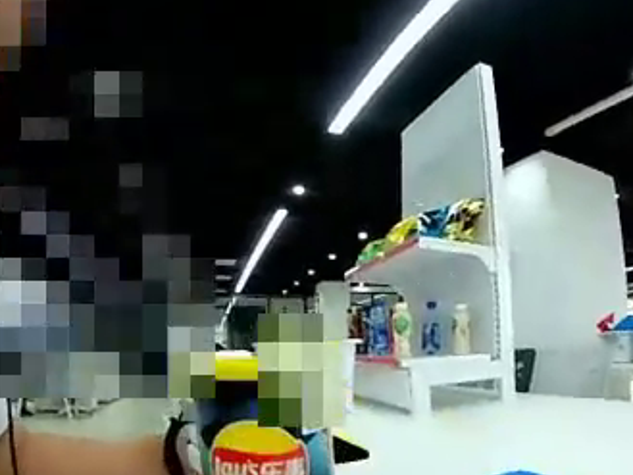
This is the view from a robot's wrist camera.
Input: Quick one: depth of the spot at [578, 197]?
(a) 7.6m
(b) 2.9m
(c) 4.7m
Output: b
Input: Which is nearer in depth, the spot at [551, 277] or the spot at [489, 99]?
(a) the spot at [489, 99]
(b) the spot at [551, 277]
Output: a
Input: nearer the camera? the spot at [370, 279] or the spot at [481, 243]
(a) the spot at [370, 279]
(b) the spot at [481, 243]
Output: b
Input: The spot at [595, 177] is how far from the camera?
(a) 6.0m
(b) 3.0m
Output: b
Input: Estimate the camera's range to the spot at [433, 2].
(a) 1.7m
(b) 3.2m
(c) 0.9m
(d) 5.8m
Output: a
